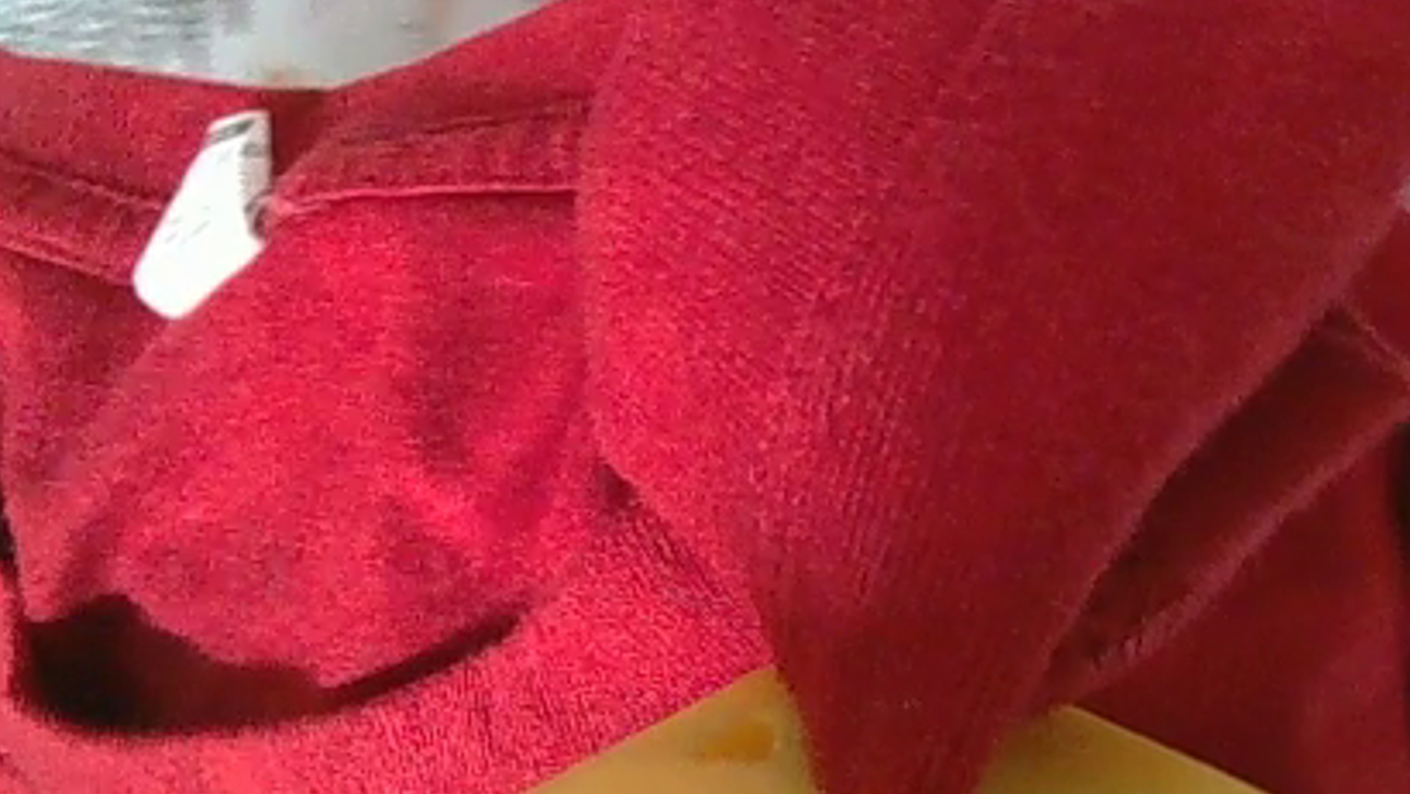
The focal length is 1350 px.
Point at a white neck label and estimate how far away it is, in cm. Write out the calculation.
Pixel: (204, 214)
Edge pixels: (165, 317), (269, 124)
Span in pixels = sqrt((269 - 165)^2 + (317 - 124)^2) = 219 px
Physical span ≈ 2.3 cm
Distance from the camera = focal length * physical span / span in pixels = 1350 * 2.3 / 219 = 14.2 cm
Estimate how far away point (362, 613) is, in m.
0.127
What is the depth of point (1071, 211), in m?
0.069
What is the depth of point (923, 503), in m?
0.066
